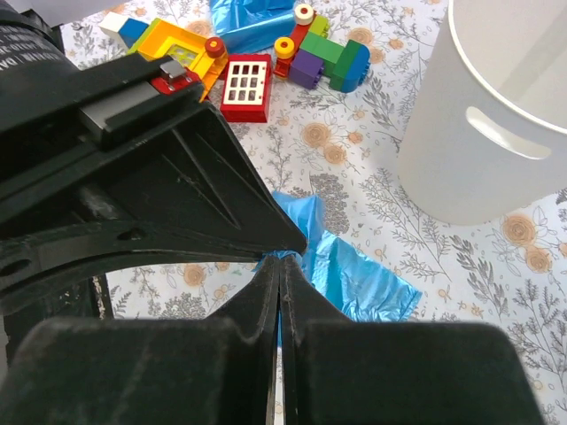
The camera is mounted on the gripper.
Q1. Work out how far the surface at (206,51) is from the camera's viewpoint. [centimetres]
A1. around 48.8 centimetres

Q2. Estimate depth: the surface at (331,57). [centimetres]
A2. around 48.6 centimetres

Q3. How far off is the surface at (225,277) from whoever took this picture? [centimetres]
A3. around 44.7 centimetres

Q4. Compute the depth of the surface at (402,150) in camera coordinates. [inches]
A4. around 16.9 inches

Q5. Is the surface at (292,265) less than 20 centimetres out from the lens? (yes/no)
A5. yes

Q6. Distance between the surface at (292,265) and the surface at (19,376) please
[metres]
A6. around 0.100 metres

